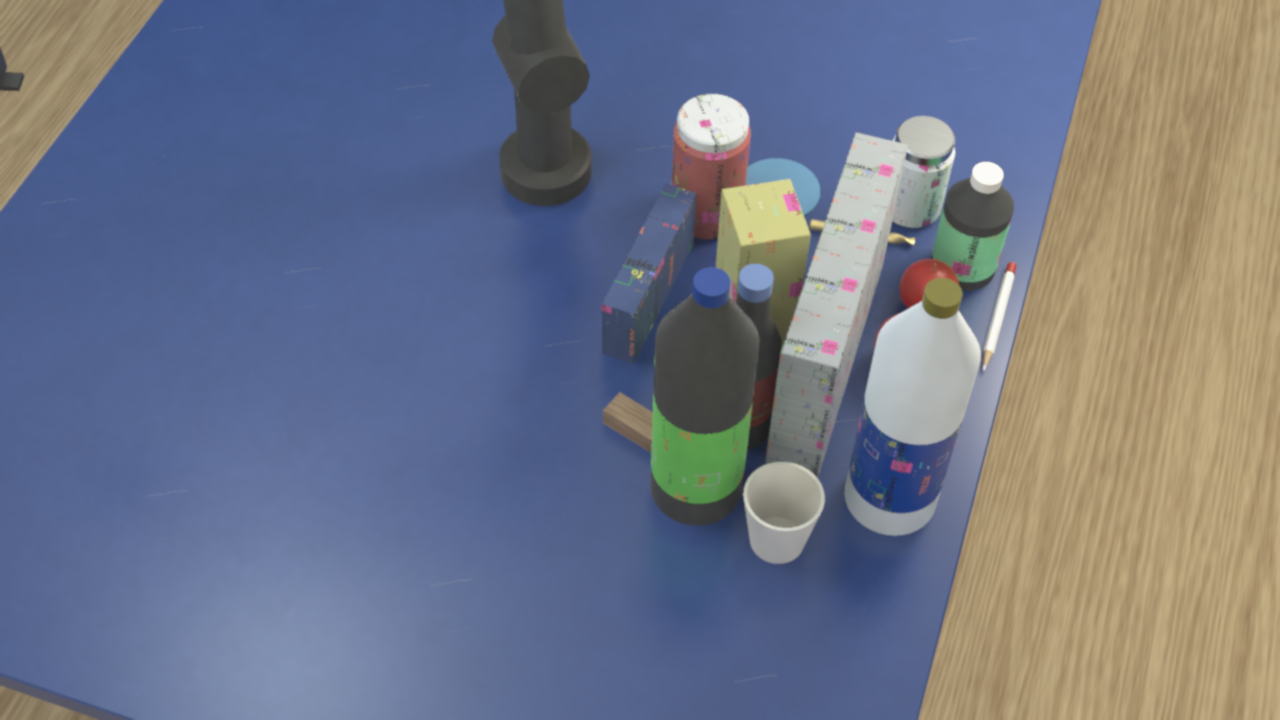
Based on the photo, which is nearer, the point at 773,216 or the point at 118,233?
the point at 773,216

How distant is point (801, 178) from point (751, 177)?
55 mm

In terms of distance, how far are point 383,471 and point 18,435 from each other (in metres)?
0.361

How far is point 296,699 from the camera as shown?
1.424 meters

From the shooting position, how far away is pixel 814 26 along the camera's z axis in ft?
6.392

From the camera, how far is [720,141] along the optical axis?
5.342 feet

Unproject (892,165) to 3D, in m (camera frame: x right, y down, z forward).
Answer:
(0.243, -0.187, 1.561)

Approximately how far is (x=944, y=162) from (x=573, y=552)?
566 mm

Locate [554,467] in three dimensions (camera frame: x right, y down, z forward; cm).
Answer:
(-8.3, 10.4, 157.1)

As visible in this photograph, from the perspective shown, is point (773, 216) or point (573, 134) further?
point (573, 134)

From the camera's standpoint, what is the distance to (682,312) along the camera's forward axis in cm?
134.0

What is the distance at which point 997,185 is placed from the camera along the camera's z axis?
1.610 metres

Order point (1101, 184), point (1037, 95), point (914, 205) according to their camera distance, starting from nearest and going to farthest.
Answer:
point (914, 205) < point (1037, 95) < point (1101, 184)

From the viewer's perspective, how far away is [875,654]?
57.38 inches

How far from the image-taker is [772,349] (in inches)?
58.02

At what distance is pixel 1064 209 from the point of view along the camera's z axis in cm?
273.4

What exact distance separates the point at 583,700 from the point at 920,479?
1.175 feet
